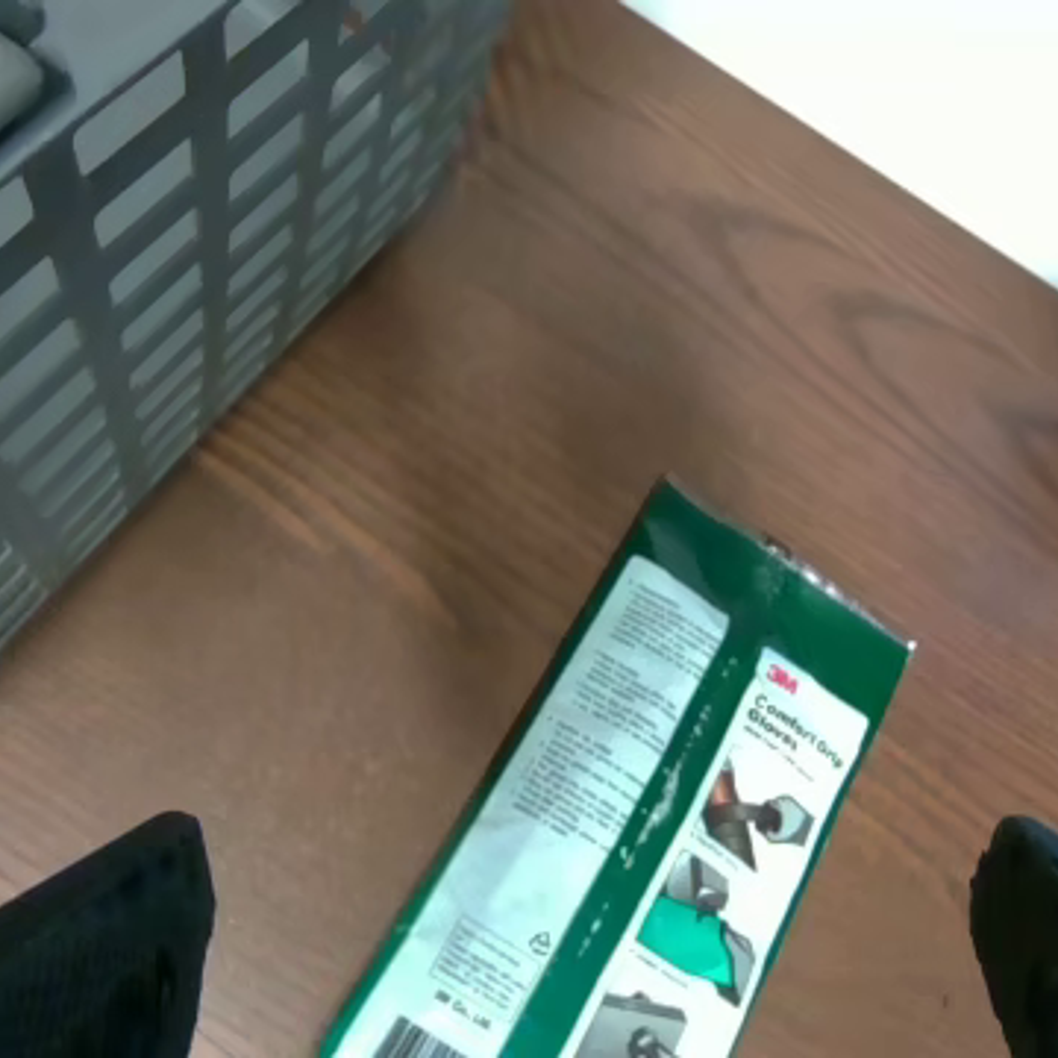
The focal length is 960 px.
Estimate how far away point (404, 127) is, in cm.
29.3
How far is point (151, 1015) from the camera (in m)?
0.09
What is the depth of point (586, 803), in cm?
36.9
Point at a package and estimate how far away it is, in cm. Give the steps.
Pixel: (589, 930)
Endpoints: (495, 767), (783, 939)
Apparent span = √((783 − 495)² + (939 − 767)²) = 335 px
True span ≈ 13.6 cm
Distance = focal length × true span / apparent span = 960 × 13.6 / 335 = 39.0 cm
